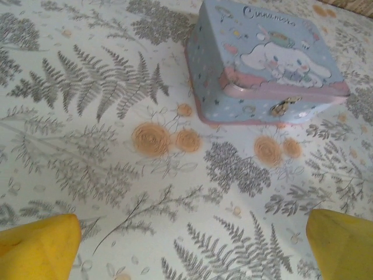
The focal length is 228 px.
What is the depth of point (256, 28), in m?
0.257
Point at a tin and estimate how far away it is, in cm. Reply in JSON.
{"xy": [267, 65], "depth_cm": 23.7}
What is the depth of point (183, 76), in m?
0.291
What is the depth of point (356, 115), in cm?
38.9
